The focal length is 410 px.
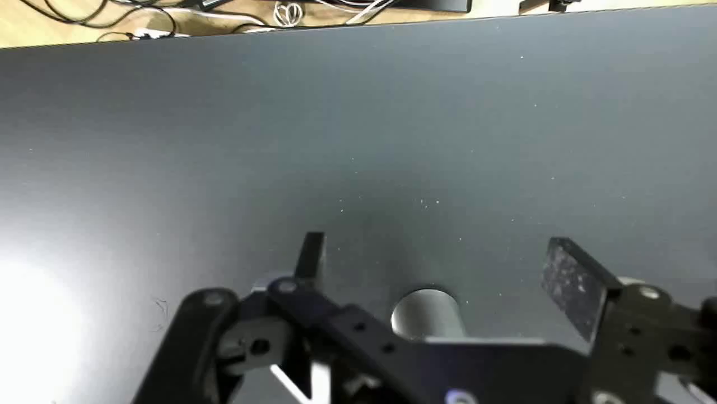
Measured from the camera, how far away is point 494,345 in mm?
96

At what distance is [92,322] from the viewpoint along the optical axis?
0.566m

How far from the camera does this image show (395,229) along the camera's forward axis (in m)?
0.530

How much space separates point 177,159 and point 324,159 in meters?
0.178

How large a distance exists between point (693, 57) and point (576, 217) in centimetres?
22.0

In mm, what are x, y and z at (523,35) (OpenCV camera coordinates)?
(183, -189, 461)

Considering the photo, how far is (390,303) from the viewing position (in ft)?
1.848

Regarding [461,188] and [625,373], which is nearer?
[625,373]

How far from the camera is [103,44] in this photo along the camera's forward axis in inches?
18.06

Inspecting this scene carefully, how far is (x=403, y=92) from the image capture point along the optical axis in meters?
0.478

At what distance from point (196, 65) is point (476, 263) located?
1.383 ft

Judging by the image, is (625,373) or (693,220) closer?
(625,373)

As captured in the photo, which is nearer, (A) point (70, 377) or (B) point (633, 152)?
(B) point (633, 152)

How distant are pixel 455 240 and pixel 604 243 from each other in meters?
0.196

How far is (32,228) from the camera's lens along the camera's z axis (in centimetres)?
52.3

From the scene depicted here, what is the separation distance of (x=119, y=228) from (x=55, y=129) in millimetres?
137

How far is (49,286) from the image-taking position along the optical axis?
0.549 metres

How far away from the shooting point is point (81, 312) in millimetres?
562

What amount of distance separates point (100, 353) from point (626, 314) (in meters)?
0.675

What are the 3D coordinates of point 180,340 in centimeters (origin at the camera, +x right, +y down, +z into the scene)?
(-4.0, 3.1, 9.2)

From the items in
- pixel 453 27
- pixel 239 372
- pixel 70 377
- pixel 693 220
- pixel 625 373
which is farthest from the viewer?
pixel 70 377

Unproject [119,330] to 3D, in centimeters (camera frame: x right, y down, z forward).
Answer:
(-33.5, 17.5, 57.2)

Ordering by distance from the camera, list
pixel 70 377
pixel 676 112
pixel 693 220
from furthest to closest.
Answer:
1. pixel 70 377
2. pixel 693 220
3. pixel 676 112
